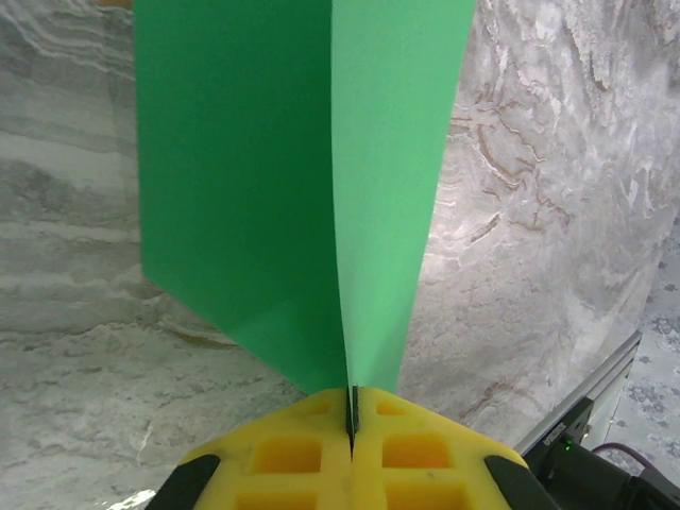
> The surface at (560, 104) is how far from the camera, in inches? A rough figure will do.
The picture puts the surface at (560, 104) at a depth of 8 inches.
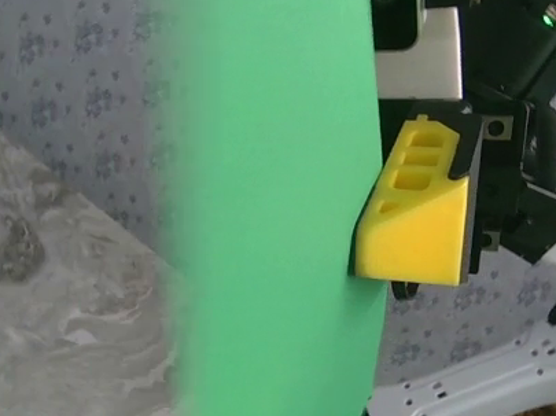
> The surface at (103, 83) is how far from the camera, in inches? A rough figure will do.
The picture puts the surface at (103, 83) at a depth of 30 inches.
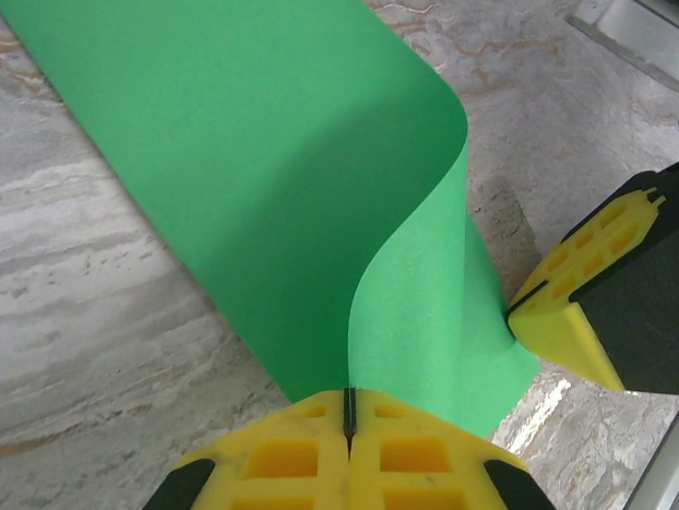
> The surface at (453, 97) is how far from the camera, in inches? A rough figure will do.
The picture puts the surface at (453, 97) at a depth of 6 inches.
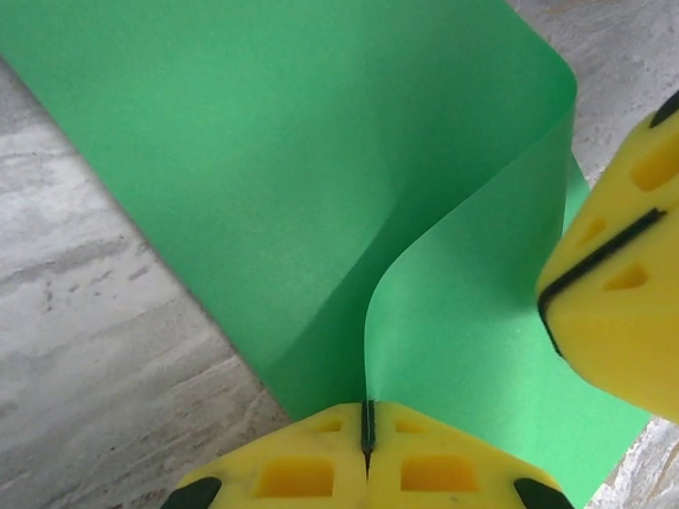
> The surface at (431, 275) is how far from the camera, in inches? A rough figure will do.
The picture puts the surface at (431, 275) at a depth of 4 inches.
